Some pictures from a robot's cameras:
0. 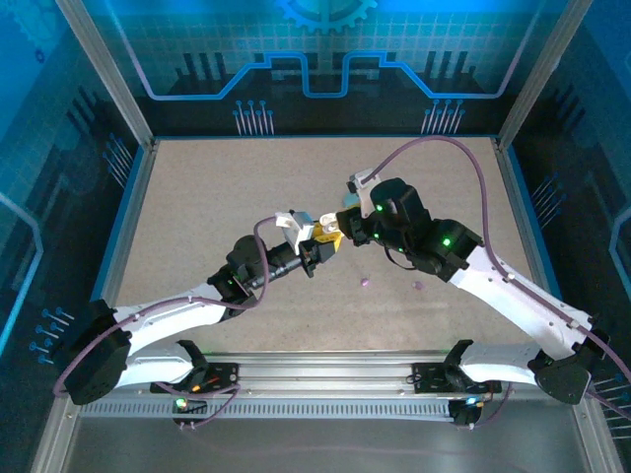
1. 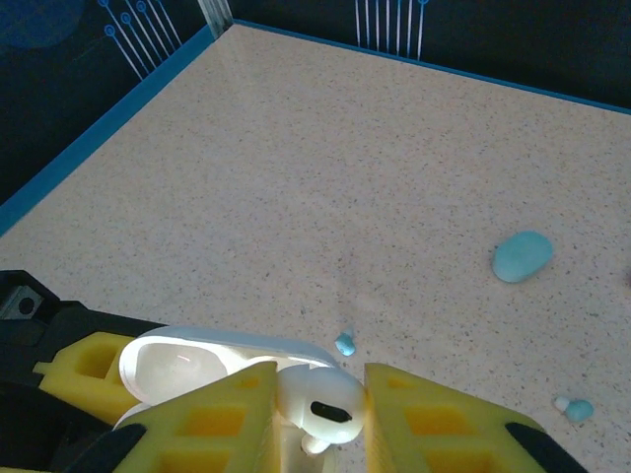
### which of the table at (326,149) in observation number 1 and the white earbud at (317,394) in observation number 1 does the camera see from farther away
table

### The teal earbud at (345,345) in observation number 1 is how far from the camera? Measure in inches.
14.9

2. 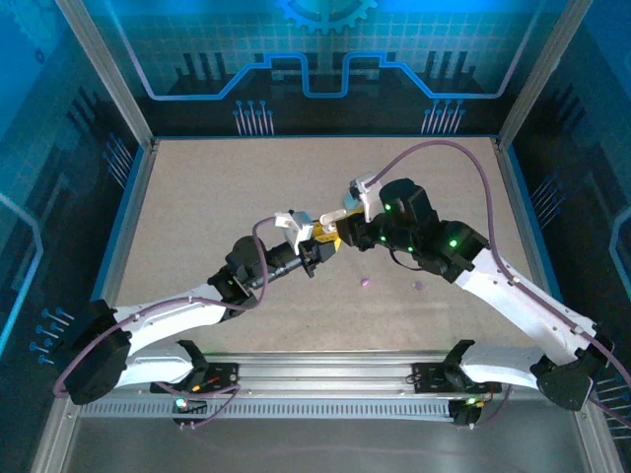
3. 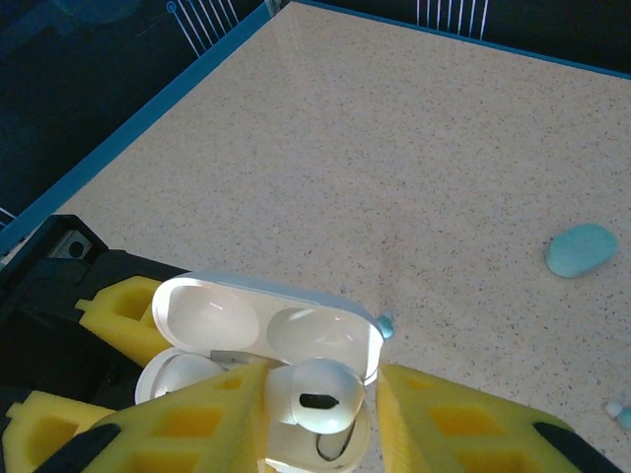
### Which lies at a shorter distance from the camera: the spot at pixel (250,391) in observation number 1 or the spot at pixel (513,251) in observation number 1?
spot at pixel (250,391) in observation number 1

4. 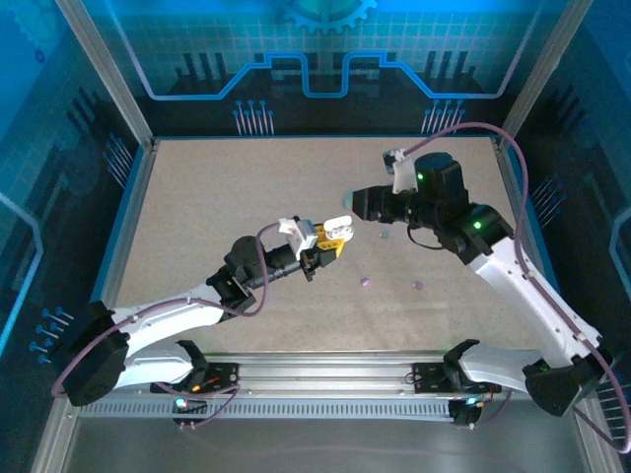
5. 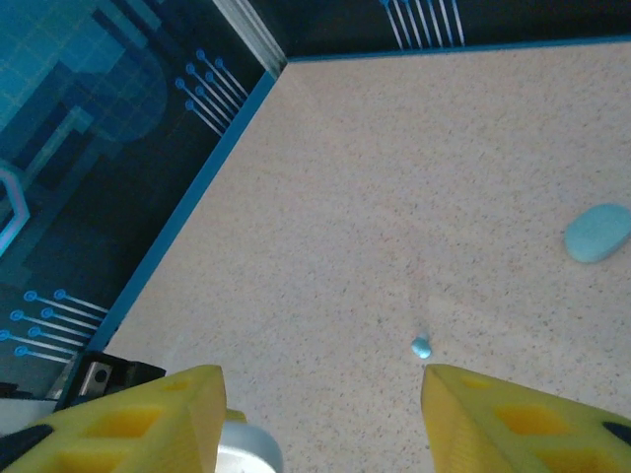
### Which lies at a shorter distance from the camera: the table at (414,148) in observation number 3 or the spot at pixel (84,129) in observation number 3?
table at (414,148) in observation number 3

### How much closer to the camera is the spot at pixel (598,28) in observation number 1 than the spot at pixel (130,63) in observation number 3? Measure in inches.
7.8

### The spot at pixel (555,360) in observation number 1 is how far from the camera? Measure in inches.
13.8

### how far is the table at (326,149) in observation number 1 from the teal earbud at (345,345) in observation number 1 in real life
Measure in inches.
11.0

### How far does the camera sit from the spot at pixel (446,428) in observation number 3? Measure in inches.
2.8

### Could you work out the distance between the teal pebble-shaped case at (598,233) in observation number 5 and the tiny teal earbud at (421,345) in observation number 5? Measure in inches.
7.7

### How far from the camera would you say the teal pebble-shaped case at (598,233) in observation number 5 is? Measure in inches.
13.9

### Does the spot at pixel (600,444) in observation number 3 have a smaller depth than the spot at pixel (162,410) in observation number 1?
no

